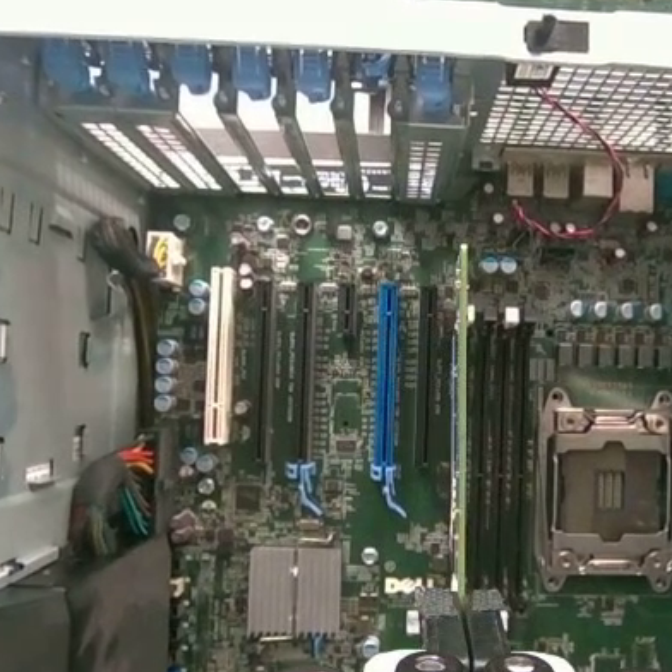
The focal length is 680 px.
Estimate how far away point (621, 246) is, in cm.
34.9
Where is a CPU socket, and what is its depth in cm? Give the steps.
Position in the image: (612, 518)
Edges: (612, 410), (612, 575)
Size in the image = 575 - 410 = 165 px
True size ≈ 8.3 cm
Depth = focal length × true size / size in the image = 680 × 8.3 / 165 = 34.2 cm
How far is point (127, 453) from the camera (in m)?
0.294
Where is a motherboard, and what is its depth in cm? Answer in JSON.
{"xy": [415, 398], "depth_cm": 33.9}
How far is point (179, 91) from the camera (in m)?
0.233
